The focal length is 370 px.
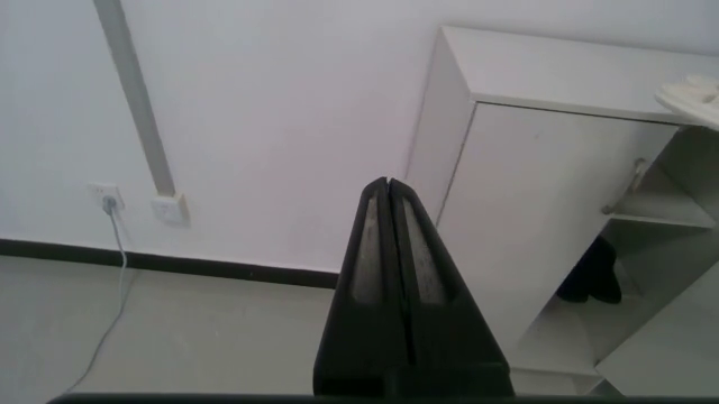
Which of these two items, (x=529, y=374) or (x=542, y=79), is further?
(x=529, y=374)

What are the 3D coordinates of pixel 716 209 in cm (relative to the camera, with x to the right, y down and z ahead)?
(50.4, 0.4, 51.0)

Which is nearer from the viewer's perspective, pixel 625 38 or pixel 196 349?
pixel 625 38

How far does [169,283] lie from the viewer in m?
0.863

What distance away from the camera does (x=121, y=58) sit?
21.60 inches

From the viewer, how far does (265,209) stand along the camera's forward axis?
0.745 m

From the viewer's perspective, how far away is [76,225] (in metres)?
0.804

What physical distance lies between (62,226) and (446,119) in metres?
0.860

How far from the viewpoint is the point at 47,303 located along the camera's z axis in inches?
31.71

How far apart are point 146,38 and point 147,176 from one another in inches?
10.58

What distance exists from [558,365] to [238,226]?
0.700 m

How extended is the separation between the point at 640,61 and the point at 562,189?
226 mm

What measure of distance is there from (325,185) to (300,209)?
8.1cm

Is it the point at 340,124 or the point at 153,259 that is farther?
the point at 153,259

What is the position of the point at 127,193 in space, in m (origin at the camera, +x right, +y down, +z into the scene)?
(-0.462, -0.026, 0.737)

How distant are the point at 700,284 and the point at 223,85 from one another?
75.8 centimetres

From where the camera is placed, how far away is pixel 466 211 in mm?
417

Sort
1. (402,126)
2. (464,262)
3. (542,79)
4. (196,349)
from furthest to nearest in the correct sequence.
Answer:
(196,349) → (402,126) → (464,262) → (542,79)

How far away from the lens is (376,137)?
62.6 cm

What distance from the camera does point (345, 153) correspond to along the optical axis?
2.134ft

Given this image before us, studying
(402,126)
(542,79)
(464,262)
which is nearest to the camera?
(542,79)

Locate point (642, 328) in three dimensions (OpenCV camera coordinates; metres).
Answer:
(0.467, 0.200, 0.595)

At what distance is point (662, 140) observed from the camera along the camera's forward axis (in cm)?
36.0
